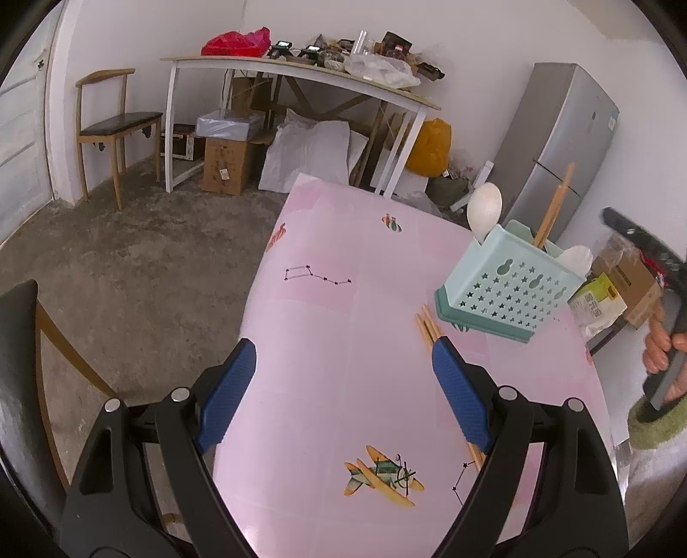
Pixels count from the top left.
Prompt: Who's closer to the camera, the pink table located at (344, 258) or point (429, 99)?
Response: The pink table located at (344, 258).

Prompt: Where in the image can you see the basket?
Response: (511, 288)

